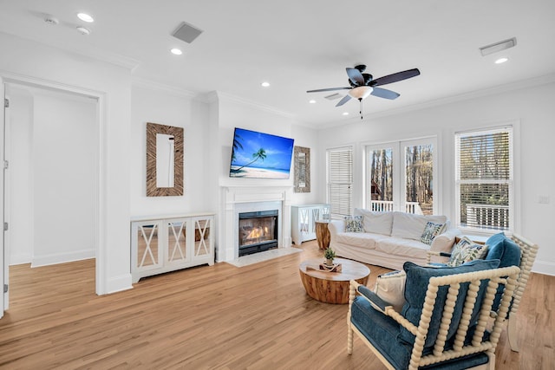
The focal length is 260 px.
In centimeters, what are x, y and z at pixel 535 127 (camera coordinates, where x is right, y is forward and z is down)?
(390, 397, -86)

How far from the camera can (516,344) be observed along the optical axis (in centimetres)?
215

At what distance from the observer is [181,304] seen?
297cm

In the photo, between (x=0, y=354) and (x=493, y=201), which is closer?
(x=0, y=354)

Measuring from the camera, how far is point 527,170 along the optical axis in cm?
404

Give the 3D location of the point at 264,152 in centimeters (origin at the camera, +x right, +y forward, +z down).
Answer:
(-24, 508, -62)

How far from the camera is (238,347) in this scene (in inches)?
86.4

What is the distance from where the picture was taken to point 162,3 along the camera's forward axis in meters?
2.29

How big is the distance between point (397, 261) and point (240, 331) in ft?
9.19

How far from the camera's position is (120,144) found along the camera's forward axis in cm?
331

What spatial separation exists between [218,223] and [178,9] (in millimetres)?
3157

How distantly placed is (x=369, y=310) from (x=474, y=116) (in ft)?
14.3

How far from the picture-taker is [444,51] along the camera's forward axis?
312 centimetres

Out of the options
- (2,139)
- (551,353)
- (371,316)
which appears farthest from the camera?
(2,139)

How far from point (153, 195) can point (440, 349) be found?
404 cm

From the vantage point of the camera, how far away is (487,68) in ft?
11.6

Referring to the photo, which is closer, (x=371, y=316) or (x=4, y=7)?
(x=371, y=316)

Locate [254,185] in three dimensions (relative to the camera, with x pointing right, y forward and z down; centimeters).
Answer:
(-44, 505, 0)

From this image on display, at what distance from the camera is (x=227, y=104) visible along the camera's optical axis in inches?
184

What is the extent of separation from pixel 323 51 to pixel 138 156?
122 inches

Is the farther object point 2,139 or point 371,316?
point 2,139

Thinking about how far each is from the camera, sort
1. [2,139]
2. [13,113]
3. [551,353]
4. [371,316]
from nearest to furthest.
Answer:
[371,316], [551,353], [2,139], [13,113]

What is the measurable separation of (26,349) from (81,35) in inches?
118
